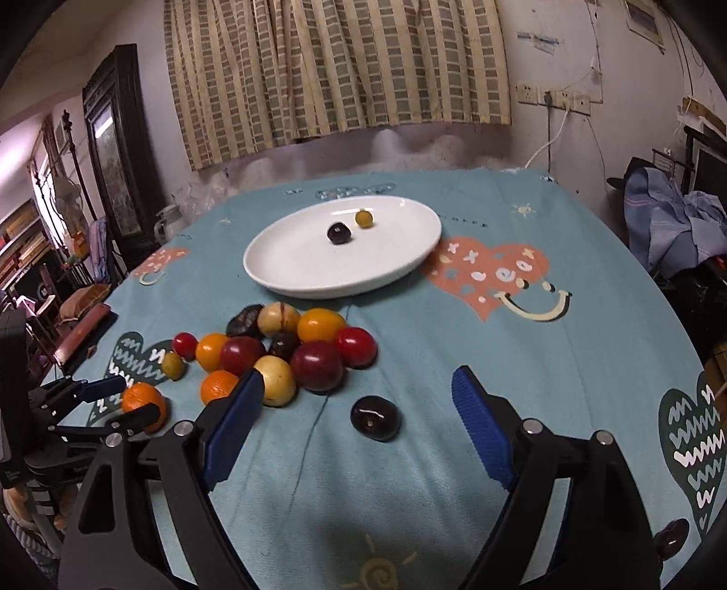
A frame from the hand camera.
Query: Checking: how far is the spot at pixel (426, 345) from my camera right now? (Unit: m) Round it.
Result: 0.22 metres
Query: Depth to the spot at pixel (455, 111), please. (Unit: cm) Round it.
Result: 73 centimetres
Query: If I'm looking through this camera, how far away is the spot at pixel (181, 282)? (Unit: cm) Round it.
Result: 39 centimetres
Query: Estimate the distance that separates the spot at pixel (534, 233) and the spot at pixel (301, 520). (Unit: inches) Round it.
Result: 16 inches
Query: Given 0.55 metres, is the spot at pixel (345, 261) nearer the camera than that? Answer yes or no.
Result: Yes
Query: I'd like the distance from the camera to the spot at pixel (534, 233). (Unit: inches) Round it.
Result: 12 inches
